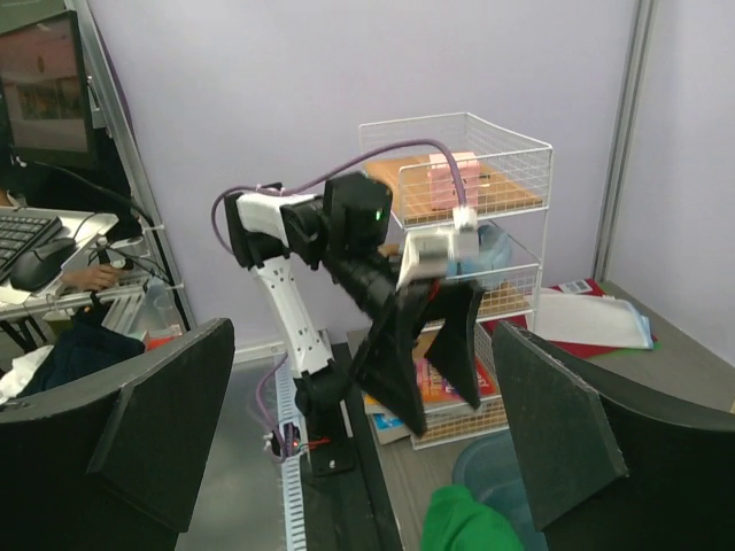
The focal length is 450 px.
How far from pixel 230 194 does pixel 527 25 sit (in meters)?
0.645

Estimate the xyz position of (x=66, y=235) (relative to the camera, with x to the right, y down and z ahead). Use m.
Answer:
(-0.484, -0.063, 0.710)

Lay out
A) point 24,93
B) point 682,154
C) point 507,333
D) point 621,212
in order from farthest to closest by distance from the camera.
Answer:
point 621,212 → point 682,154 → point 24,93 → point 507,333

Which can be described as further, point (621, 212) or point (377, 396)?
point (621, 212)

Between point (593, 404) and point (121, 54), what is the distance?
0.883 metres

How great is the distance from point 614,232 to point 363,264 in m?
0.895

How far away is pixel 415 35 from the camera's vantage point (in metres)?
0.813

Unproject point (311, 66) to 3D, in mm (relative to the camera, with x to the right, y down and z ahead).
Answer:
(-103, -374, 800)

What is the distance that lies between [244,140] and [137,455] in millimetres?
819

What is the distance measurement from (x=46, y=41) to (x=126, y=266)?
80.1 centimetres

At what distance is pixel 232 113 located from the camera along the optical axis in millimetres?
808

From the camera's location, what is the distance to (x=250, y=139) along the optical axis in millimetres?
834

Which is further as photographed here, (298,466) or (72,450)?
(298,466)

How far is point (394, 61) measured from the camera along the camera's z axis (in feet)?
2.706

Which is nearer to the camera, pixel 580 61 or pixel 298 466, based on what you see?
pixel 298 466

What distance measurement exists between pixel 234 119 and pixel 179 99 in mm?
97

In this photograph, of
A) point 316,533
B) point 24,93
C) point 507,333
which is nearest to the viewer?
point 507,333

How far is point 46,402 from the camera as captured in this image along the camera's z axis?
3.03 inches

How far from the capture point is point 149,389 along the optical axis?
3.67 inches

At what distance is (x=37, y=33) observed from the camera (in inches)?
25.66

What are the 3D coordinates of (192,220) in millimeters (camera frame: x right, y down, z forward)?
(-348, -106, 881)

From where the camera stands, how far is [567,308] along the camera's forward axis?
101.0 centimetres

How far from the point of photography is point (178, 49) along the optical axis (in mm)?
748
